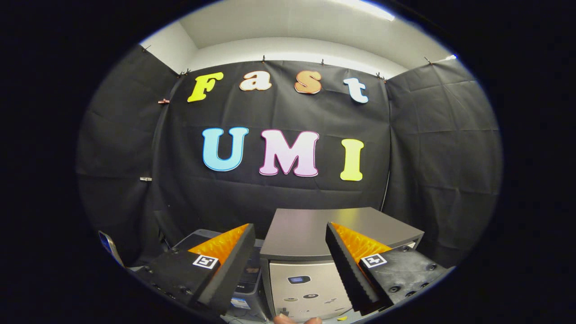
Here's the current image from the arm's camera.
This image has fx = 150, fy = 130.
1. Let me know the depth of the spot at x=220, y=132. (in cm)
88.1 centimeters.
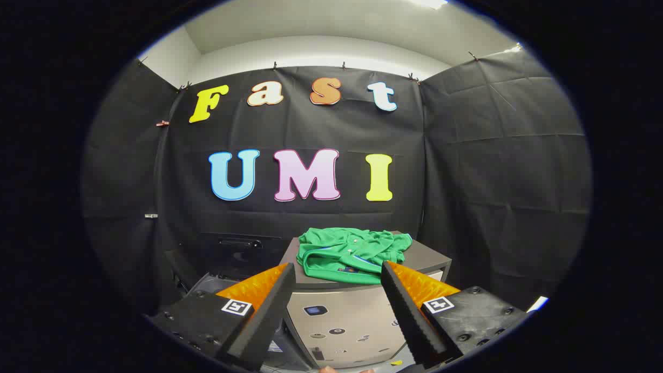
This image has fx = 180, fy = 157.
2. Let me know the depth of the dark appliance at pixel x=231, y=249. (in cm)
57.0 centimeters.
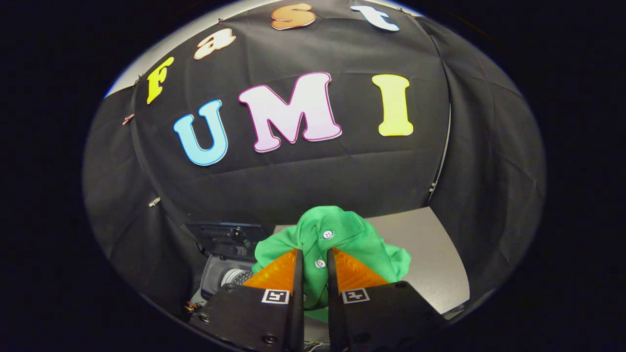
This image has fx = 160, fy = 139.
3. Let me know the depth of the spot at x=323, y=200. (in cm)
80.0 centimeters.
